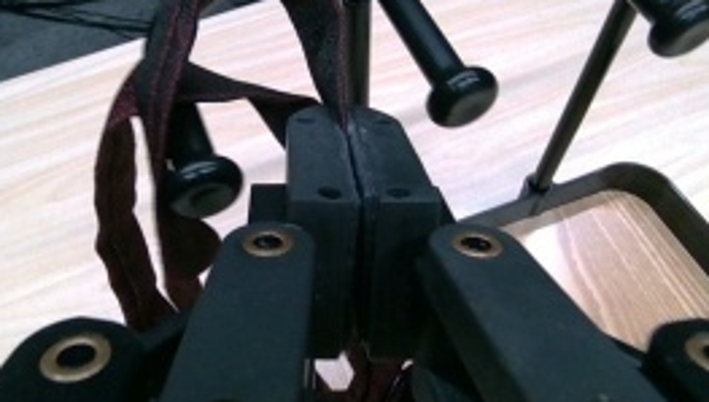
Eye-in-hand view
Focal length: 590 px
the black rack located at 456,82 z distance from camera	10 cm
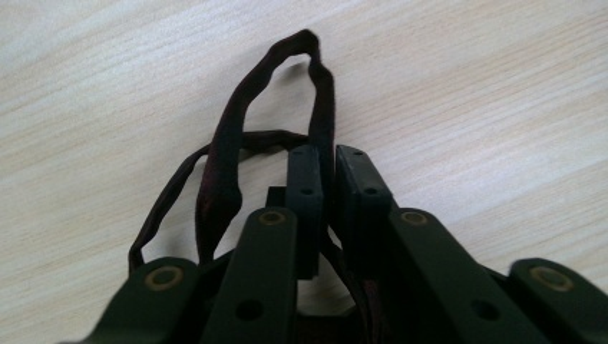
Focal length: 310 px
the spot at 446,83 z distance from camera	12 cm
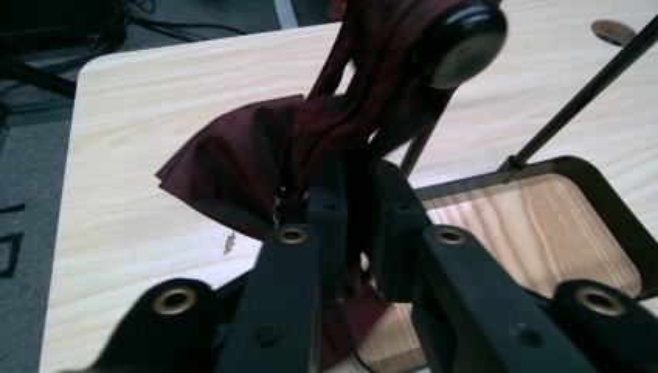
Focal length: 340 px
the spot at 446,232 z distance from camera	8 cm
